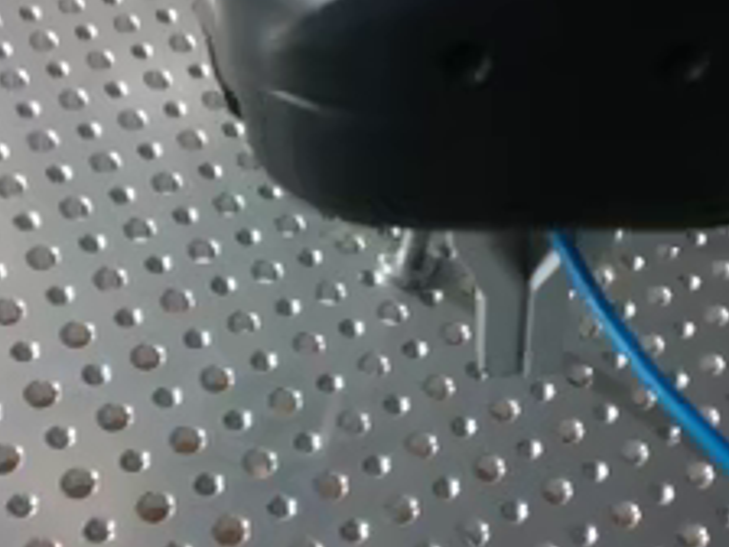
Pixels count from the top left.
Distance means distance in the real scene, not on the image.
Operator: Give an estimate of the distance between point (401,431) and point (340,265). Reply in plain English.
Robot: That's roughly 5.9 centimetres.
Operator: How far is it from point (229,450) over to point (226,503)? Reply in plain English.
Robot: My estimate is 1.5 centimetres.
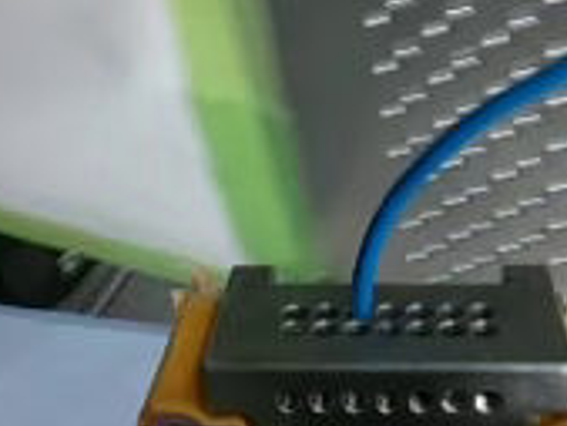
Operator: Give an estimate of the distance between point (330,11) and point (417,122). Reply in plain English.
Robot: That's roughly 5.1 centimetres.
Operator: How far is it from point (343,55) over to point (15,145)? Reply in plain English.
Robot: My estimate is 21.7 centimetres.
